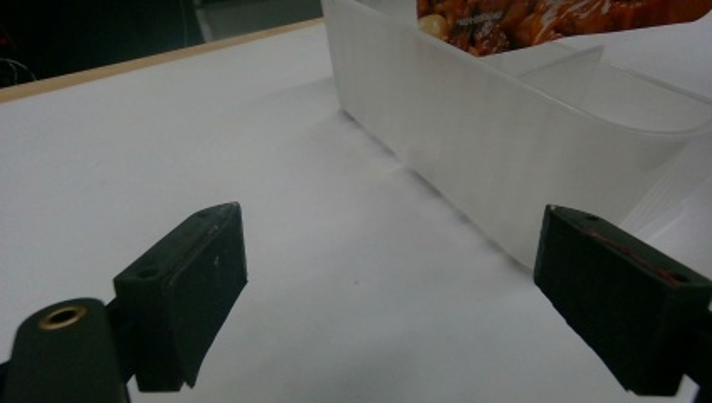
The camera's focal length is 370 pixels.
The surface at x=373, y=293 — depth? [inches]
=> 7.1 in
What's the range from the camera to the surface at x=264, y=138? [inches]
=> 10.9 in
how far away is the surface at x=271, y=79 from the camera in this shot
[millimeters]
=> 346 mm
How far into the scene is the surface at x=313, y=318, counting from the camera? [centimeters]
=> 17.0 cm
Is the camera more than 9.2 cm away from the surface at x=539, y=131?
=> yep
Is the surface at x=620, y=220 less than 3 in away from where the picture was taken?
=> nope
